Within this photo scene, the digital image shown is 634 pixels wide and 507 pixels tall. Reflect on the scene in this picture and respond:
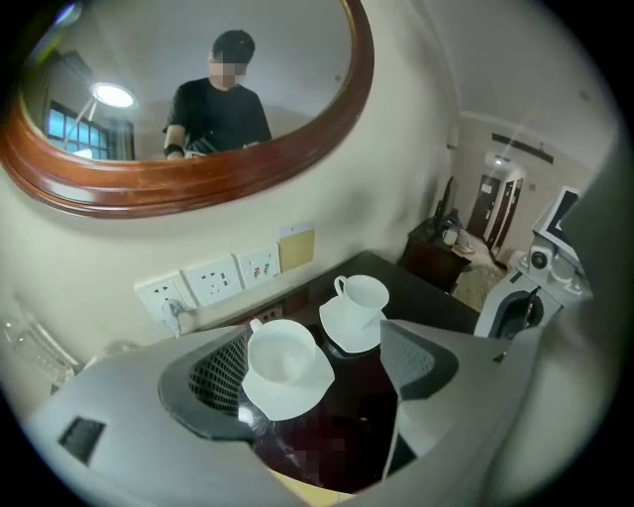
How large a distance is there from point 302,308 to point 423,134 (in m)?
1.066

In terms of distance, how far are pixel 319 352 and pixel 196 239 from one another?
28.4 cm

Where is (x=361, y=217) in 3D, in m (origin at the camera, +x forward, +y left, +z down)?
(0.488, -0.161, -0.114)

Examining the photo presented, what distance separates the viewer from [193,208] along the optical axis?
0.171m

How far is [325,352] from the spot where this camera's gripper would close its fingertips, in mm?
195

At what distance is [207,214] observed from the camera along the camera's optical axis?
20.3 centimetres

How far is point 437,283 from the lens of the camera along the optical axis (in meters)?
0.953

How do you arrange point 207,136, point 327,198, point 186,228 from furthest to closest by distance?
point 327,198
point 186,228
point 207,136

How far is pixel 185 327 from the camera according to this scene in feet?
0.769

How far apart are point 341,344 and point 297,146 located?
0.367 m

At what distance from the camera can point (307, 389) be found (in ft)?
0.601

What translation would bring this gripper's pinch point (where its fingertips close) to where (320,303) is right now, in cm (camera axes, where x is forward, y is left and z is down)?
(24.5, -0.9, 7.6)

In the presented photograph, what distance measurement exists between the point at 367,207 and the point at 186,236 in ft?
1.641

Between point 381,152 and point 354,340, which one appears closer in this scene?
point 354,340

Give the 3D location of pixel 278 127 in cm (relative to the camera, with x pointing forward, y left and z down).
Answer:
(19.8, 5.6, -20.0)

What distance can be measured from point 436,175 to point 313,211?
158.1cm

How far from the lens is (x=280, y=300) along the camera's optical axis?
355 millimetres

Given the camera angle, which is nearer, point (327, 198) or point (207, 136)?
point (207, 136)

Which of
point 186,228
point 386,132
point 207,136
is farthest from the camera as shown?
point 386,132

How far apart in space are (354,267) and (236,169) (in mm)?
430

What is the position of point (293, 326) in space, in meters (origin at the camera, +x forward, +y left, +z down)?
(0.187, 0.027, 0.101)

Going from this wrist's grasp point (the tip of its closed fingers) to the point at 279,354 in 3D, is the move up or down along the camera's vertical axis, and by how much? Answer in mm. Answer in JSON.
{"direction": "down", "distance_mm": 92}

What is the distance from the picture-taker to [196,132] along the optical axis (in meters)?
0.134

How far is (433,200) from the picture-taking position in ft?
4.550

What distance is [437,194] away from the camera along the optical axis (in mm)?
1475

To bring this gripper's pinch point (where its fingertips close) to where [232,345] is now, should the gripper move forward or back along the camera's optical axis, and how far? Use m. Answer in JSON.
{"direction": "back", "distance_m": 0.031}

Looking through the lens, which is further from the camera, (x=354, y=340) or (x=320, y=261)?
(x=320, y=261)
